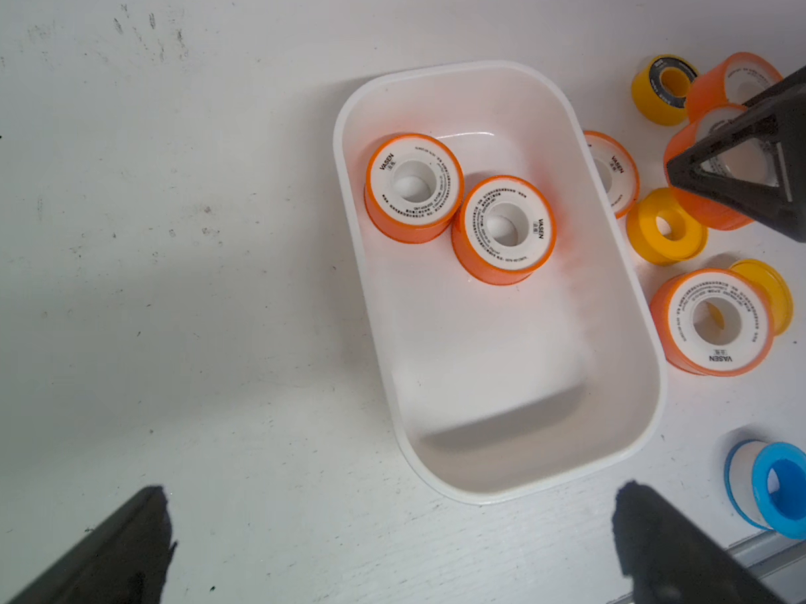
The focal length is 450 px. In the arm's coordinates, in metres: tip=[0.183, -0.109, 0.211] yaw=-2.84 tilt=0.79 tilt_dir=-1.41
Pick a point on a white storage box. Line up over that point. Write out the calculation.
White storage box: pixel (521, 371)
Where the gripper would land: (364, 442)
Offset right in the image ≈ 0.108 m
Offset up in the image ≈ 0.043 m
Image right, in the arm's axes = (cos(yaw), sin(yaw)) = (cos(-2.84), sin(-2.84)) = (-0.955, -0.297)
Image up, in the arm's axes = (-sin(yaw), cos(yaw)) = (0.297, -0.955)
Move = offset right × image right + offset up × image up = 0.108 × (-0.955, -0.297) + 0.043 × (0.297, -0.955) = (-0.090, -0.073) m
Goal = tip + move = (0.183, -0.109) + (-0.090, -0.073) = (0.093, -0.182) m
Length of the move = √((-0.090)² + (-0.073)²) = 0.116 m
Lined up already (within 0.02 m)? 0.116 ≥ 0.02, so no
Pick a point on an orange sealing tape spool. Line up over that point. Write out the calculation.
Orange sealing tape spool: pixel (415, 172)
Where the gripper would land: (364, 442)
Offset right in the image ≈ 0.031 m
Offset up in the image ≈ 0.175 m
Image right, in the arm's axes = (cos(yaw), sin(yaw)) = (cos(-2.84), sin(-2.84)) = (-0.955, -0.297)
Image up, in the arm's axes = (-sin(yaw), cos(yaw)) = (0.297, -0.955)
Move = offset right × image right + offset up × image up = 0.031 × (-0.955, -0.297) + 0.175 × (0.297, -0.955) = (0.022, -0.176) m
Goal = tip + move = (0.183, -0.109) + (0.022, -0.176) = (0.205, -0.285) m
Length of the move = √(0.022² + (-0.176)²) = 0.177 m
Lined up already (within 0.02 m)? 0.177 ≥ 0.02, so no
